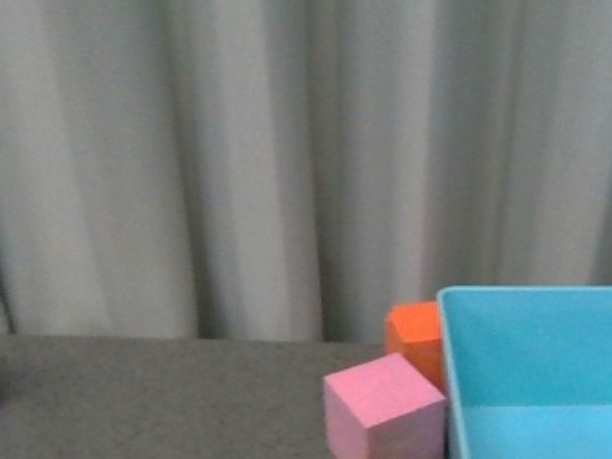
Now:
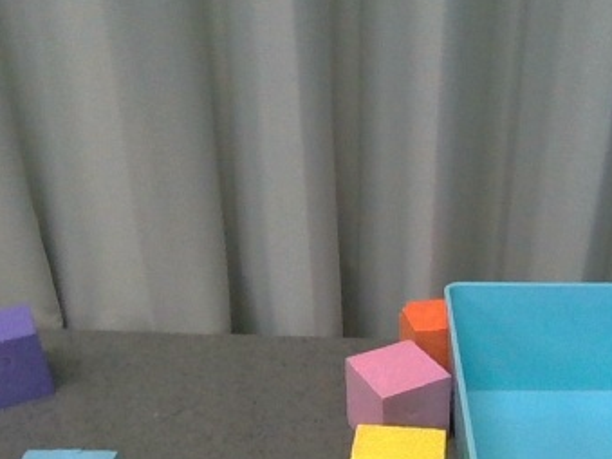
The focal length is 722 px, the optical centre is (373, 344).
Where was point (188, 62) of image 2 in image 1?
[138, 31]
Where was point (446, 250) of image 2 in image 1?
[438, 246]
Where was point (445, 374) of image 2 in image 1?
[437, 396]
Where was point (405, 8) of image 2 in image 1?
out of view
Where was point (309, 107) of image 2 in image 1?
[279, 83]
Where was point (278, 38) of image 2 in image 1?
[242, 3]
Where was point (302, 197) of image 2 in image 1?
[273, 187]
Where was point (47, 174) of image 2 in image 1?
out of view
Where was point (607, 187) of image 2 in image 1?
out of view
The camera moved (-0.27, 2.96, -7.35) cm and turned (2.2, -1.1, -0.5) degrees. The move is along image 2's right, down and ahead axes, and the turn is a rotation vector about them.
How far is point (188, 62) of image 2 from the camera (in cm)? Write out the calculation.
Same point in image 1: (138, 31)
Lens distortion: small
With the camera's turn undone = (138, 31) rotated by (-2.2, 1.1, 0.5) degrees = (159, 63)
Disparity in x = 159 - 188 = -29 px
Pixels from centre = 159 - 373 = -214 px
Depth = (focal length * move right - pixels from centre * move ahead) / disparity = (722 * (-0.27) - (-214) * (-7.35)) / (-29) = (-194.94 - 1572.9) / (-29) = -1767.84 / (-29) = 61.0 cm
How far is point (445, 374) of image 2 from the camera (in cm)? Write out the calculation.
Same point in image 1: (437, 396)
Lens distortion: small
With the camera's turn undone = (437, 396) rotated by (-2.2, 1.1, 0.5) degrees = (451, 425)
Disparity in y = 425 - 374 = 51 px
Pixels from centre = 425 - 344 = 81 px
Depth = (focal length * move down - pixels from centre * move ahead) / disparity = (722 * 2.96 - 81 * (-7.35)) / 51 = (2137.12 - (-595.35)) / 51 = 2732.47 / 51 = 53.6 cm
